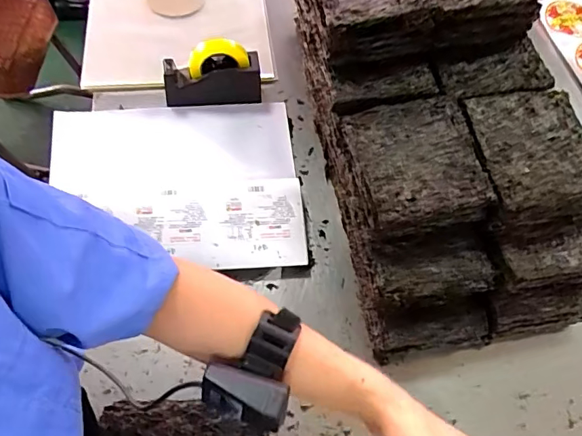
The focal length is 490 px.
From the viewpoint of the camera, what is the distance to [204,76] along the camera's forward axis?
955 millimetres

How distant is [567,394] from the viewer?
2.583 feet

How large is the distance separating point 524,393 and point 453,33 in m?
0.594

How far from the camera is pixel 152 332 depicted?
1.380ft

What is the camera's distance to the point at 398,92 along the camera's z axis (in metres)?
0.789

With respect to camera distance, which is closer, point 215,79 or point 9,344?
point 9,344

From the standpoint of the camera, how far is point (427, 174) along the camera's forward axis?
2.345 ft

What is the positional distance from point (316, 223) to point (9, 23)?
992mm

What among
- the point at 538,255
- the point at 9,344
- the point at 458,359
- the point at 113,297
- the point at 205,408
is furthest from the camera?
the point at 458,359

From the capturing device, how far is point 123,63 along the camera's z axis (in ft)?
4.362

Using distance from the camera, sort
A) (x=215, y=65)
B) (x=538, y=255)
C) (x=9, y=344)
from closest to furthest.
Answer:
(x=9, y=344)
(x=538, y=255)
(x=215, y=65)

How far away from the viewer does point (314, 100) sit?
0.968 meters

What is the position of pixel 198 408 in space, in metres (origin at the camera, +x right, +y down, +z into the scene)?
(-0.103, 0.213, 0.540)

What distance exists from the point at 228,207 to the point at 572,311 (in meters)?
0.585

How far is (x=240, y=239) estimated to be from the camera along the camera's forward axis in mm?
845

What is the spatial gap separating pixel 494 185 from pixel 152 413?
1.795ft

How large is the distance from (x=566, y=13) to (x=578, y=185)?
651mm

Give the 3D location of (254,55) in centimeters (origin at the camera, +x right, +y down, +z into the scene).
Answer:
(-7.4, -32.6, 96.7)

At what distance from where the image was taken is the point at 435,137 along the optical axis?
73.6 centimetres

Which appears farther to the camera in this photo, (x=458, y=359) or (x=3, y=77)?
(x=3, y=77)

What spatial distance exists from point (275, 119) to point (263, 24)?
9.01 inches

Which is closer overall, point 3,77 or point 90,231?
point 90,231

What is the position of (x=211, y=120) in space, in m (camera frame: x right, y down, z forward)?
(-0.164, -0.201, 0.988)
